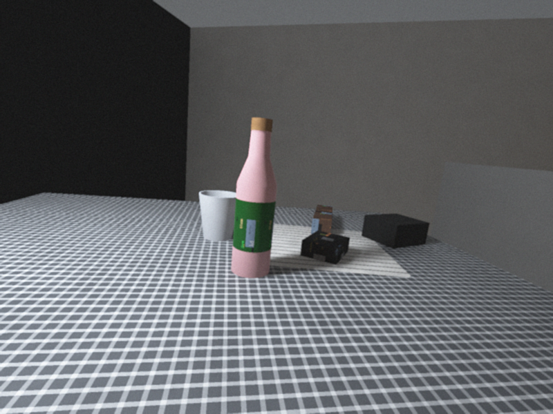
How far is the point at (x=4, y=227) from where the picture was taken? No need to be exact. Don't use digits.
fifty-five centimetres

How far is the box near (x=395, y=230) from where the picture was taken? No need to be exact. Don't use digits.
sixty-three centimetres

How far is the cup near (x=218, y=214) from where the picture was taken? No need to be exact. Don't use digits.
fifty-six centimetres

